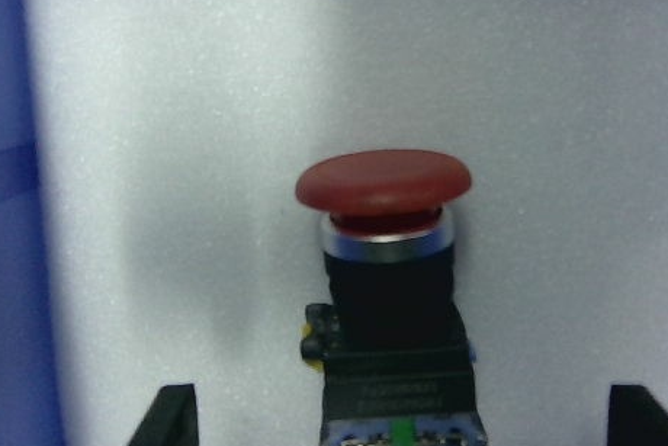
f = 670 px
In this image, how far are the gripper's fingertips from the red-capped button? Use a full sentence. The gap from the gripper tips to the red-capped button is around 2.3 inches.
